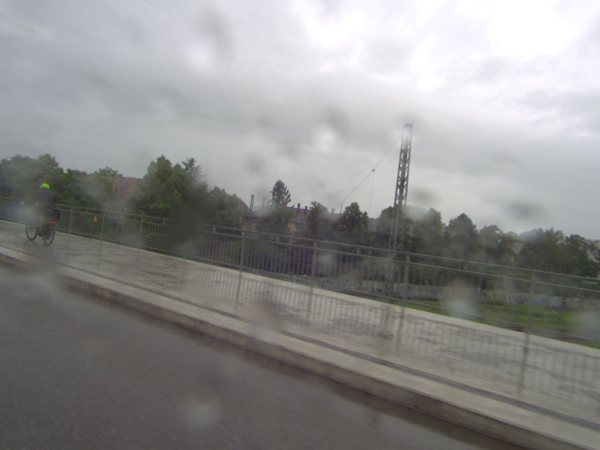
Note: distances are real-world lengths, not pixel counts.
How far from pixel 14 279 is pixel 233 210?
6938 cm

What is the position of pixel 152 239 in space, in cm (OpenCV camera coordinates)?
(-519, 50, 1300)

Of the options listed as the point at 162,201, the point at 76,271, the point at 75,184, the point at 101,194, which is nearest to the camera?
the point at 76,271

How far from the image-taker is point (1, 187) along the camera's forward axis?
2825 inches

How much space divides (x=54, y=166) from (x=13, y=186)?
10117mm

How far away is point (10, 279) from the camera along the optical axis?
276 inches

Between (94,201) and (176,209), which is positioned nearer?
(94,201)

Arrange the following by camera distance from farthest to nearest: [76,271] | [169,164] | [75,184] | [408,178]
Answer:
[169,164], [75,184], [408,178], [76,271]

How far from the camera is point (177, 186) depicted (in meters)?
73.4

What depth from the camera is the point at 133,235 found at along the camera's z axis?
44.6ft

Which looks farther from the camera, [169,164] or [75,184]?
[169,164]

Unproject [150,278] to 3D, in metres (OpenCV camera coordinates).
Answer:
(-3.20, 1.10, 7.90)

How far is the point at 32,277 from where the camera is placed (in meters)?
7.61

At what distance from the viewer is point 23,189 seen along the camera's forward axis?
66.3 metres

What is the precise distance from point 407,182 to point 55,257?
1544 cm

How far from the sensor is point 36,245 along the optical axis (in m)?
11.1

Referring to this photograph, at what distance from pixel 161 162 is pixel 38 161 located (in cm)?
2248

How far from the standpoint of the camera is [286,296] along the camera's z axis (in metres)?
7.95

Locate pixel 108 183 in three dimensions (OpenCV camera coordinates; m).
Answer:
(-35.63, -7.42, 69.31)

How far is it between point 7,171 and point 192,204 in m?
36.6

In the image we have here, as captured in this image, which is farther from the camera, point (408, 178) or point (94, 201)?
point (94, 201)

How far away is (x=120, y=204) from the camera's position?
7360cm

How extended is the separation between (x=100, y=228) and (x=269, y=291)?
9761 millimetres
